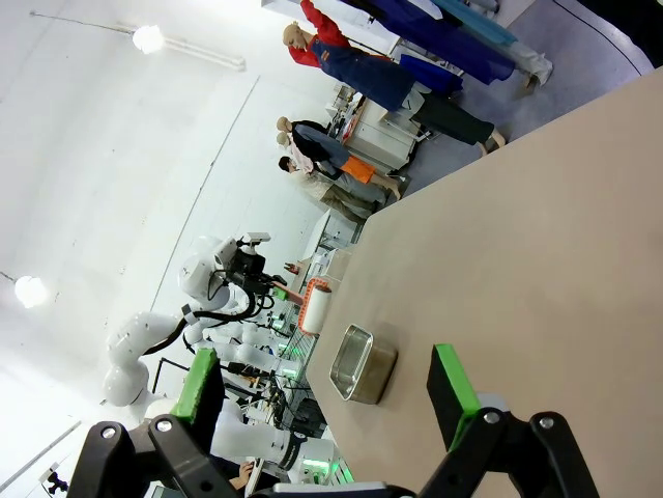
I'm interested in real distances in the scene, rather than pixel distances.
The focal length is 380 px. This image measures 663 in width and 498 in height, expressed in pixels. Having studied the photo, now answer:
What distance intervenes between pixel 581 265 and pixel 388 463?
37.7cm

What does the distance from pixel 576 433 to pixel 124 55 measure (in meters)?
5.414

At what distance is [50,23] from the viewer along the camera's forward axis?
3.391m

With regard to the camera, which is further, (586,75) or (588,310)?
(586,75)

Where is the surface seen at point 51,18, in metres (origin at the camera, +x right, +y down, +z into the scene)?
(-3.936, -3.315, 3.391)

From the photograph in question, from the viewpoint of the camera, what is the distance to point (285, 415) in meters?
2.152

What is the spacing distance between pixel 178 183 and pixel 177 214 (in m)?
0.382

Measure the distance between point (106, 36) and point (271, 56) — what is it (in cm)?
234.0

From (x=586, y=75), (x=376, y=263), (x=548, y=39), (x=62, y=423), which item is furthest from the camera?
(x=62, y=423)

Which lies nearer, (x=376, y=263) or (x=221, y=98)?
(x=376, y=263)

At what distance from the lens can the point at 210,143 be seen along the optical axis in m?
4.375

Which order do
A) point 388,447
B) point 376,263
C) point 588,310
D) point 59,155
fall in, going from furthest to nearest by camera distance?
point 59,155, point 376,263, point 388,447, point 588,310

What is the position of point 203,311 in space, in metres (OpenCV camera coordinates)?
(-0.350, 0.151, 0.973)

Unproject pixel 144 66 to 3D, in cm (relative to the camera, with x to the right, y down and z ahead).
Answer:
(-242.4, -242.5, 400.0)

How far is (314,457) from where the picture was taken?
1.015m

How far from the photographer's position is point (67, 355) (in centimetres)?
384.9

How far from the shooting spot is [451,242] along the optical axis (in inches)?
24.14

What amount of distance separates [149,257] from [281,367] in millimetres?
2927

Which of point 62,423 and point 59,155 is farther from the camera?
point 59,155

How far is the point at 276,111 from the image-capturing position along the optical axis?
4.616m

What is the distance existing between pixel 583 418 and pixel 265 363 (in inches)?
79.43

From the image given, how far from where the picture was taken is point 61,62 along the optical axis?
11.680ft

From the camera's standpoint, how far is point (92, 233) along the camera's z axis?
155.67 inches
